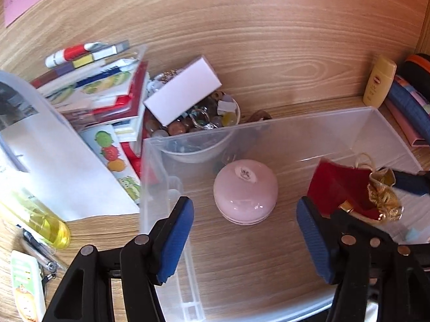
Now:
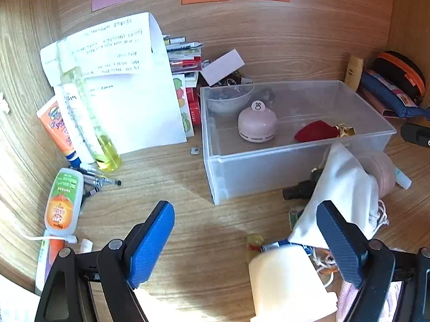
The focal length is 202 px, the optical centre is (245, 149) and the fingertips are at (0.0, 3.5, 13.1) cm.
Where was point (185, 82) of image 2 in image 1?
[118, 135]
